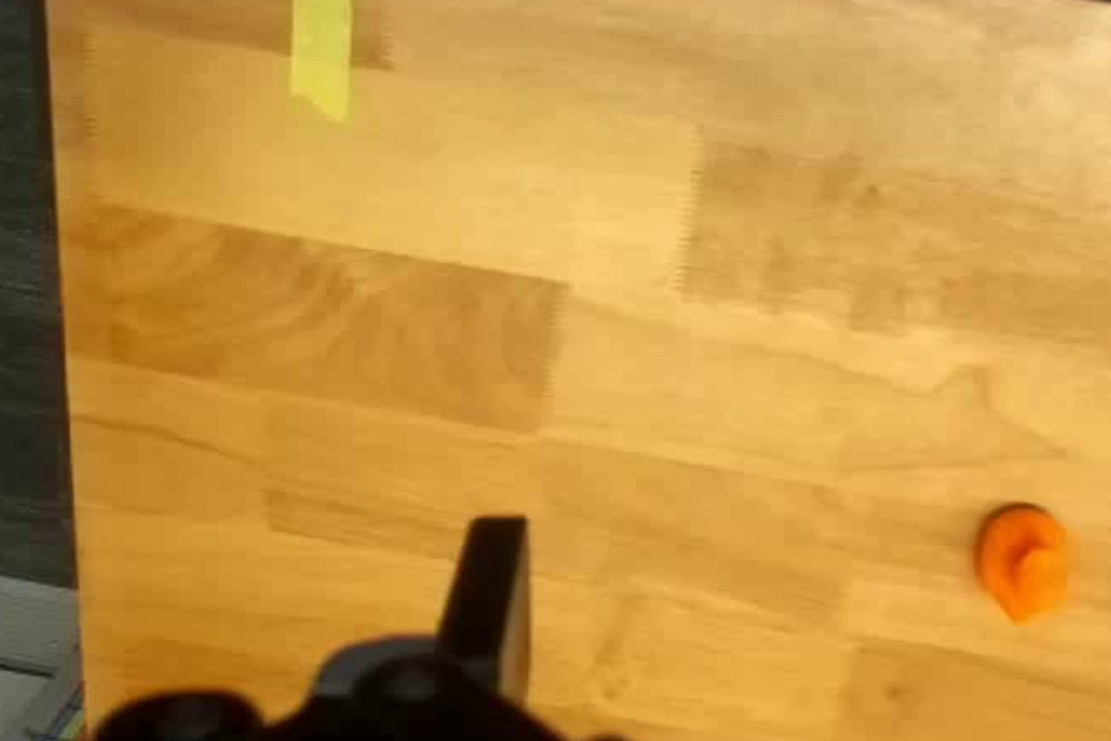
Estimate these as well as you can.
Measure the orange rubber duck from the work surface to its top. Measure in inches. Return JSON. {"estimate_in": 1.1}
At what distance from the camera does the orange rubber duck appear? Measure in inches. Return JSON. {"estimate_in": 21.8}
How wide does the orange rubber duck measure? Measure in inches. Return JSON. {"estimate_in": 1.6}
